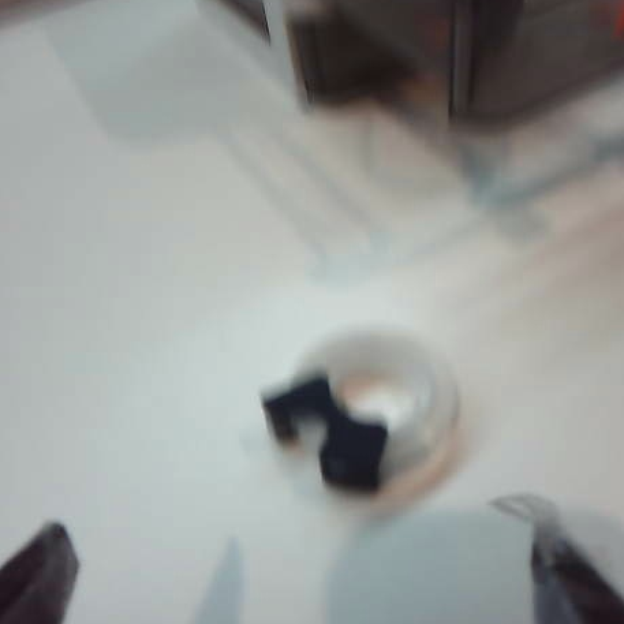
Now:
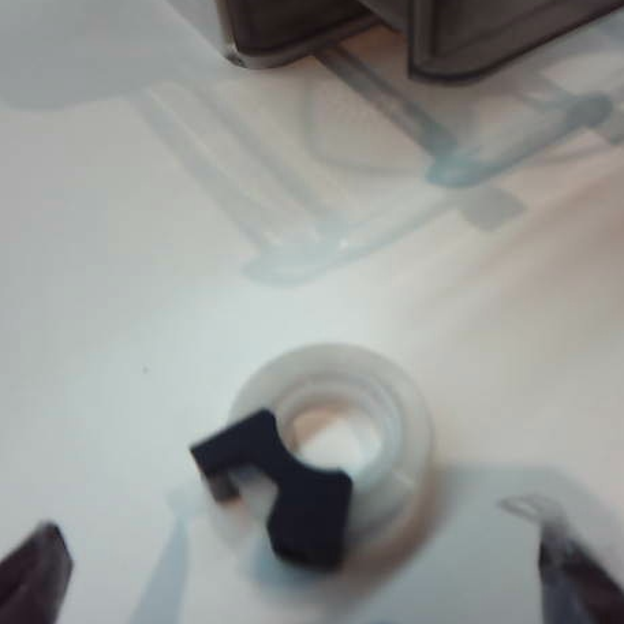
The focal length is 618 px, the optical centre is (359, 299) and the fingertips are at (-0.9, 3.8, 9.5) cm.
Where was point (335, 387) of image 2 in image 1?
[378, 358]
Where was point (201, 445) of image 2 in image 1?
[268, 391]
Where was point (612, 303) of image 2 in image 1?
out of view
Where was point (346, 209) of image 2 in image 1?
[396, 225]
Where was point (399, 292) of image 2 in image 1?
[438, 291]
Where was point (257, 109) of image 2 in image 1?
[323, 143]
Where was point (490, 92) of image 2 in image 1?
[526, 129]
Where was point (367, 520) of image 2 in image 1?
[400, 457]
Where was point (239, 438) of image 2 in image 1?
[299, 387]
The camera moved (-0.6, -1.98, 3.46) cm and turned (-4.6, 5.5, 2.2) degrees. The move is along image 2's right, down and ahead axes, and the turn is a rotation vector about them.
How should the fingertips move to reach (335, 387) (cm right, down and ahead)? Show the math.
Match in image 1: (378, 358)
Lens distortion: small
With the camera's turn undone = (378, 358) rotated by (4.6, -5.5, -2.2) degrees = (320, 309)
Parallax in y = 309 - 387 = -78 px
Pixels from centre = 309 - 299 = 10 px
Depth = (focal length · move down - pixels from centre · move ahead) / parallax = (618 · (-1.98) - 10 · 3.46) / (-78) = (-1223.64 - 34.6) / (-78) = -1258.24 / (-78) = 16.1 cm
Right of the camera = (x - centre x) · depth / focal length = (335 - 359) · 16.1 / 618 = -0.6 cm
Down from the camera = (y - centre y) · depth / focal length = (387 - 299) · 16.1 / 618 = 2.3 cm
From the fingertips = (right, down, depth) - fingertips = (-0.6, 2.3, 16.1) - (-0.9, 3.8, 9.5) = (0.3, -1.5, 6.6) cm
Would closing now pinch that exact spot? no
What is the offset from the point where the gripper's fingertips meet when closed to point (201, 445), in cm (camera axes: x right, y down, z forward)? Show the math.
Match in image 1: (268, 391)
Lens distortion: small
With the camera's turn undone = (268, 391) rotated by (4.6, -5.5, -2.2) degrees = (210, 347)
Parallax in y = 347 - 445 = -98 px
Pixels from centre = 347 - 299 = 48 px
Depth = (focal length · move down - pixels from centre · move ahead) / parallax = (618 · (-1.98) - 48 · 3.46) / (-98) = (-1223.64 - 166.08) / (-98) = -1389.72 / (-98) = 14.2 cm
Right of the camera = (x - centre x) · depth / focal length = (201 - 359) · 14.2 / 618 = -3.6 cm
Down from the camera = (y - centre y) · depth / focal length = (445 - 299) · 14.2 / 618 = 3.4 cm
From the fingertips = (right, down, depth) - fingertips = (-3.6, 3.4, 14.2) - (-0.9, 3.8, 9.5) = (-2.7, -0.4, 4.7) cm
Would closing now pinch that exact spot? no
